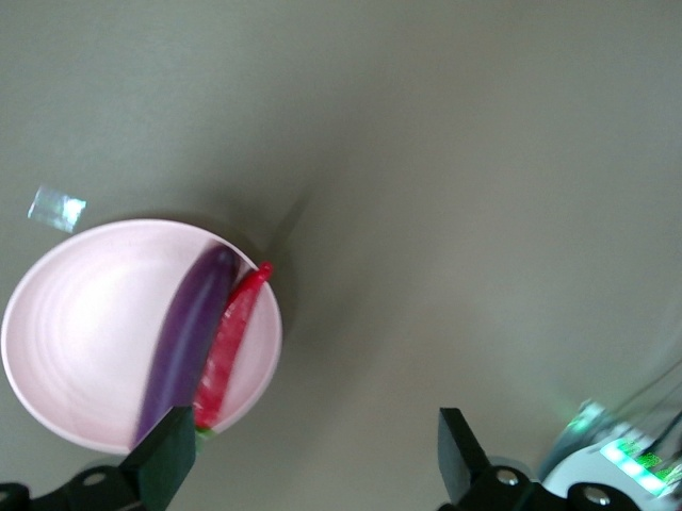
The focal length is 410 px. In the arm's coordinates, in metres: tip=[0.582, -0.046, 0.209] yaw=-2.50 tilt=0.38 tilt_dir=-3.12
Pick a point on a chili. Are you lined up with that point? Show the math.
Chili: at (230, 340)
Going straight down, the gripper lands at: (259, 273)
Gap right in the image ≈ -0.028 m
Gap up in the image ≈ -0.058 m
Image right, in the arm's axes = (cos(yaw), sin(yaw)) = (cos(-2.50), sin(-2.50)) = (-0.801, -0.598)
Image up, in the arm's axes = (-sin(yaw), cos(yaw)) = (0.598, -0.801)
Move = gap right × image right + gap up × image up = -0.028 × (-0.801, -0.598) + (-0.058) × (0.598, -0.801) = (-0.012, 0.063) m
Target = tip + move = (0.582, -0.046) + (-0.012, 0.063) = (0.570, 0.017) m
Distance to move = √((-0.012)² + 0.063²) = 0.064 m
Lined up (within 0.02 m)? 0.064 ≥ 0.02, so no
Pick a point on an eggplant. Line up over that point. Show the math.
Eggplant: at (187, 331)
Going straight down, the gripper lands at: (259, 273)
Gap right in the image ≈ -0.060 m
Gap up in the image ≈ -0.035 m
Image right, in the arm's axes = (cos(yaw), sin(yaw)) = (cos(-2.50), sin(-2.50)) = (-0.801, -0.598)
Image up, in the arm's axes = (-sin(yaw), cos(yaw)) = (0.598, -0.801)
Move = gap right × image right + gap up × image up = -0.060 × (-0.801, -0.598) + (-0.035) × (0.598, -0.801) = (0.027, 0.064) m
Target = tip + move = (0.582, -0.046) + (0.027, 0.064) = (0.609, 0.018) m
Distance to move = √(0.027² + 0.064²) = 0.069 m
Already lined up (within 0.02 m)? 0.069 ≥ 0.02, so no
